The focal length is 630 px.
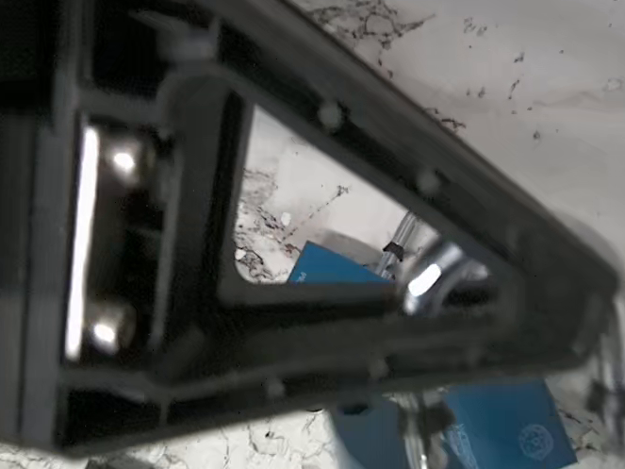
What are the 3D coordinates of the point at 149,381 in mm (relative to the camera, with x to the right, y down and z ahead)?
(-22, 19, 83)

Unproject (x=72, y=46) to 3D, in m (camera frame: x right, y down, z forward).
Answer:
(-0.025, -0.018, 0.071)

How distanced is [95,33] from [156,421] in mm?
46

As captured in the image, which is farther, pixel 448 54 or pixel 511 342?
pixel 448 54

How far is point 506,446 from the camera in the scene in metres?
0.192

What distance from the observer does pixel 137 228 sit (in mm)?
83

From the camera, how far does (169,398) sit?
3.31 inches

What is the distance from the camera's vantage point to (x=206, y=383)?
8.6cm

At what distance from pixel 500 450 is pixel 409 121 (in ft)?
0.473

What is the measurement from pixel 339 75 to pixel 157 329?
0.040 metres

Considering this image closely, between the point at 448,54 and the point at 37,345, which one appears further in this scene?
the point at 448,54

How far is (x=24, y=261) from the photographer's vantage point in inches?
3.05

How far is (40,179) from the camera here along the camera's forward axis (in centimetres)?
7.5

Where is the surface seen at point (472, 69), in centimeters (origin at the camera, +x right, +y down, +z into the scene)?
(6.3, -5.9, 25.5)

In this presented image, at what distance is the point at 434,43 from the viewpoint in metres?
0.265

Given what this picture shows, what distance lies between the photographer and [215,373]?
0.087 m

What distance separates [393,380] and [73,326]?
43 millimetres

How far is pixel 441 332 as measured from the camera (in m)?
0.089

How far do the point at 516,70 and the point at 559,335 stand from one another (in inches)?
7.10
